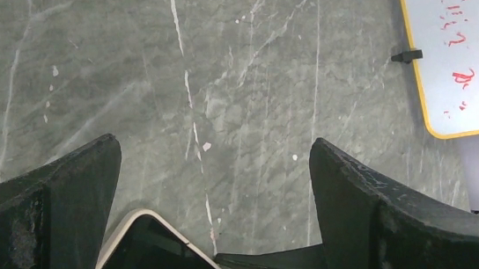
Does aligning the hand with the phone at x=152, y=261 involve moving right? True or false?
False
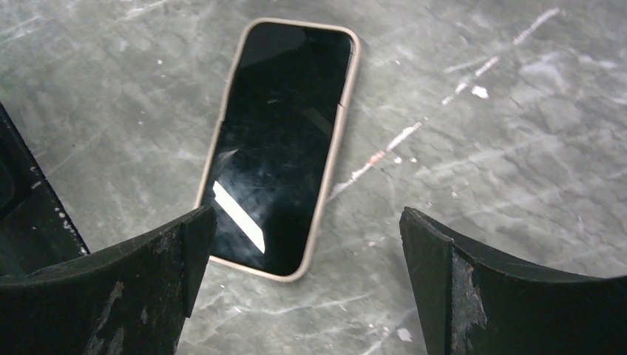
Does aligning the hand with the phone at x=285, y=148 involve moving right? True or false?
False
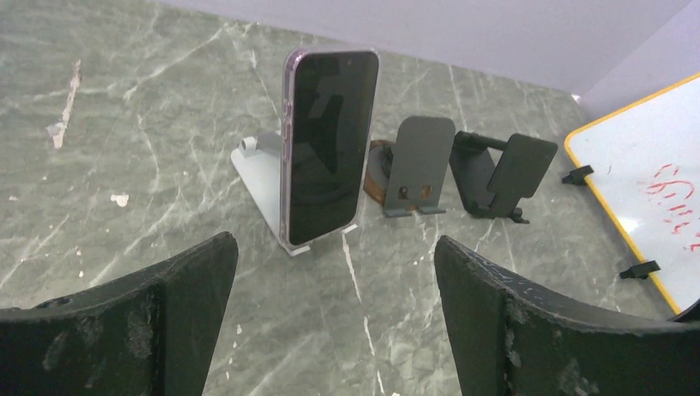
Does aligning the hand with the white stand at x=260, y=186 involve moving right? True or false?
False
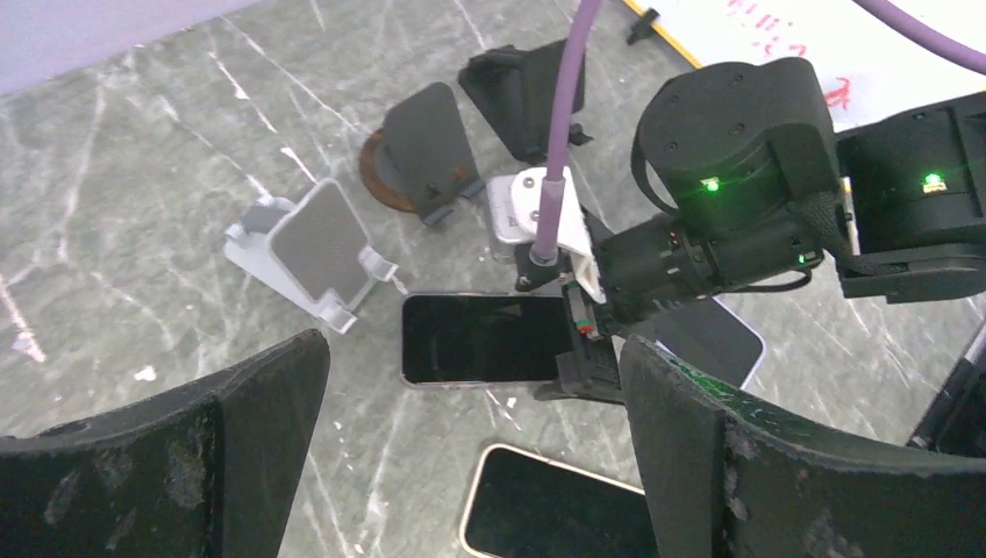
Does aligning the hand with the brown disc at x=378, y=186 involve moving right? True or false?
False
